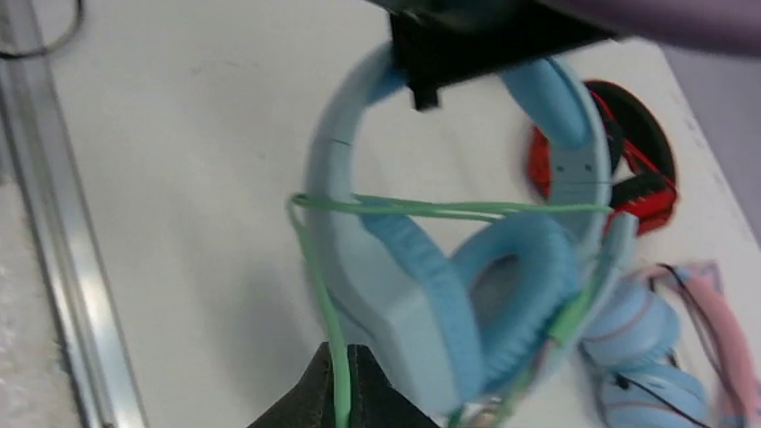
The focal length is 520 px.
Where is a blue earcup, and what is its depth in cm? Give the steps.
Location: (635, 329)
Opposite edges: (608, 366), (660, 297)
Span in the image = √((660 − 608)² + (366 − 297)²) = 86 px
True span ≈ 7.5 cm
Distance = focal length × true span ÷ span in the image = 520 × 7.5 ÷ 86 = 45.3 cm
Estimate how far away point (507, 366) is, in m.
0.264
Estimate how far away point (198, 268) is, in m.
0.415
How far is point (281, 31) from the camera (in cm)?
49.8
